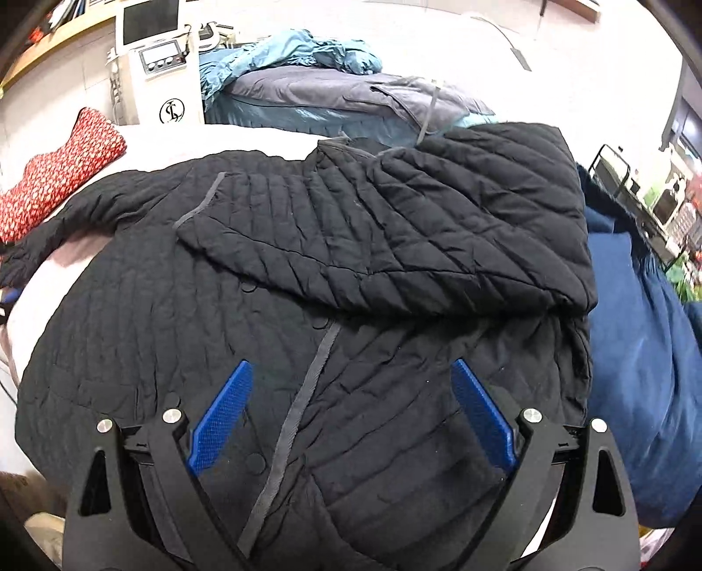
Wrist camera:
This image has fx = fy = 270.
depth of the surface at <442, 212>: 19 centimeters
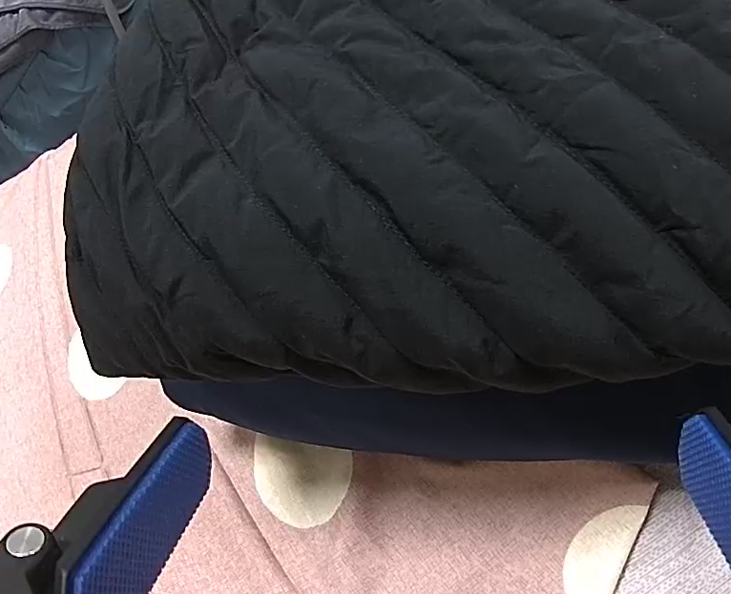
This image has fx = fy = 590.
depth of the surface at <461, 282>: 15 centimeters
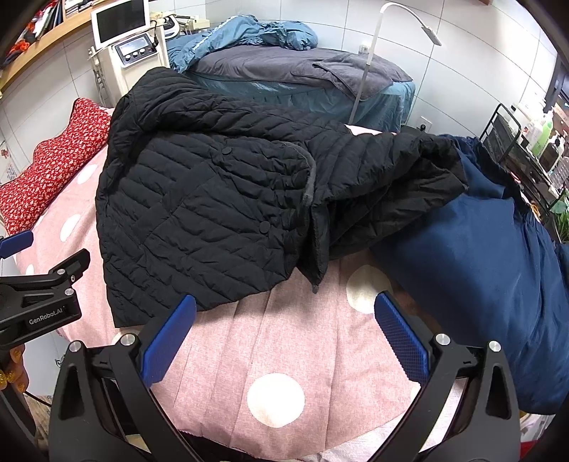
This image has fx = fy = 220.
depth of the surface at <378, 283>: 27 centimeters
